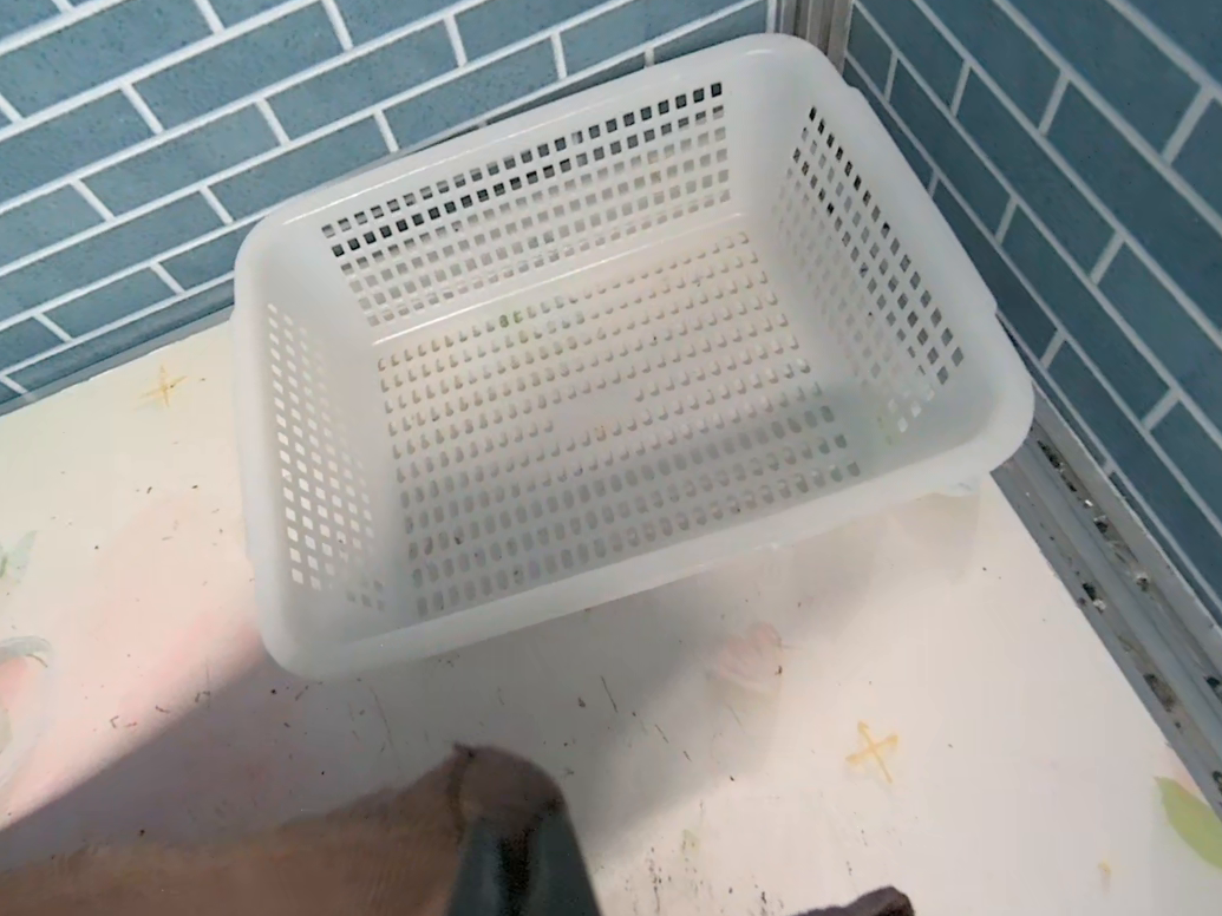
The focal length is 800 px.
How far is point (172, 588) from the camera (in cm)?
50.1
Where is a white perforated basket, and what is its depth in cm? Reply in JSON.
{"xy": [315, 459], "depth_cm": 44.6}
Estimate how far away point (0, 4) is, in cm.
40.5
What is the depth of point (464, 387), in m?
0.517
